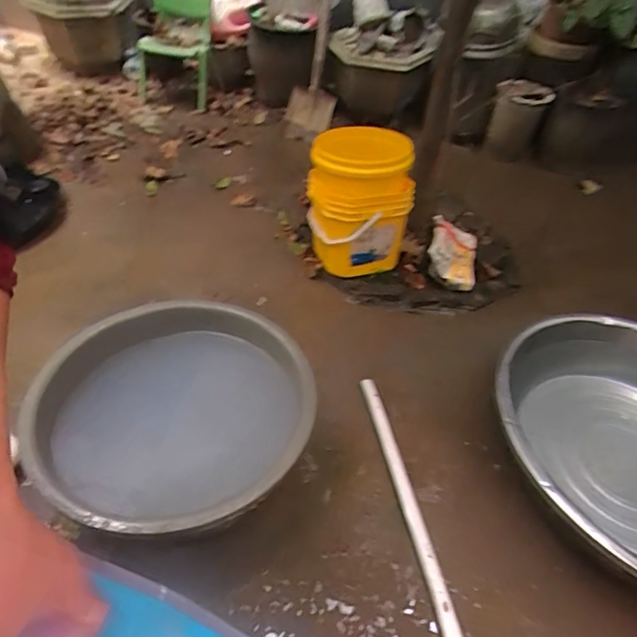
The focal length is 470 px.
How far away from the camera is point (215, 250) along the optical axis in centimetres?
143.3

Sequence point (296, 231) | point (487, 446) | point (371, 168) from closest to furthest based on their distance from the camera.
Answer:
point (487, 446)
point (371, 168)
point (296, 231)

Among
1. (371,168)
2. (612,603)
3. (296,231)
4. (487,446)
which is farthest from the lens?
(296,231)

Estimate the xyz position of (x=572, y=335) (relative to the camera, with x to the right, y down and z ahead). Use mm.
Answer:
(604, 40, 1115)

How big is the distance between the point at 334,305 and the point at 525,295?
57.9cm

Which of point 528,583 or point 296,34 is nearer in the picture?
point 528,583

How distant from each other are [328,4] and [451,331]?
5.151 feet

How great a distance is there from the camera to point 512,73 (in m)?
1.924

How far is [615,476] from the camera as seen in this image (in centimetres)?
94.5

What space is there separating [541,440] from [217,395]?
694 mm

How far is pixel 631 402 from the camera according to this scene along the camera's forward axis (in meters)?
1.041

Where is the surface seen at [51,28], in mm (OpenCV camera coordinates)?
(-1207, -1309, 2122)

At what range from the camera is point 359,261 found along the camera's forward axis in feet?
4.274

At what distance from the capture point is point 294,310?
1325mm

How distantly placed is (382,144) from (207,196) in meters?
0.678

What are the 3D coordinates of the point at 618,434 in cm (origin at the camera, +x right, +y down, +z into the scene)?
(64.7, 25.0, 101.3)

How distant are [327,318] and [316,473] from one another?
0.458 m

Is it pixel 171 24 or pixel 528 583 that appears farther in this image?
pixel 171 24

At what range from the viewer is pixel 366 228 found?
1.202m

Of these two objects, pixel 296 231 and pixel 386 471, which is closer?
pixel 386 471

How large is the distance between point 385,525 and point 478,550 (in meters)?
0.182

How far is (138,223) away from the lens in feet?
4.952

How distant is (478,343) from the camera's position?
1274 mm
